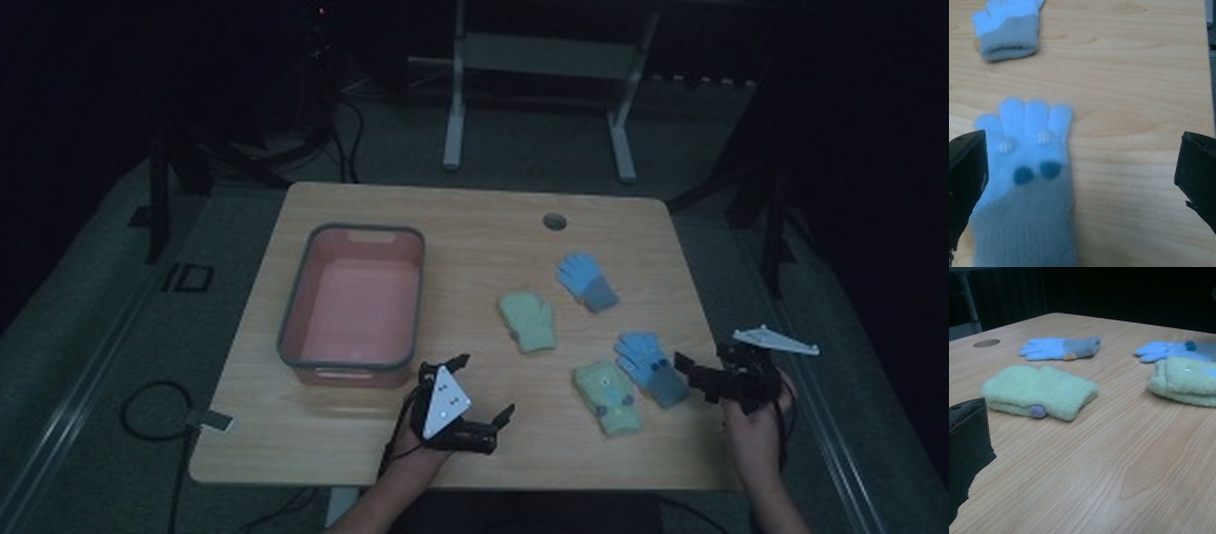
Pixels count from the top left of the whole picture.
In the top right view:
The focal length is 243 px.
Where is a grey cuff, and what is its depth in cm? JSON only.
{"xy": [1008, 26], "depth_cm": 25.5}
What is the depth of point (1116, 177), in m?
0.164
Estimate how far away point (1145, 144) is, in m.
0.177
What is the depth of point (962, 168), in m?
0.074
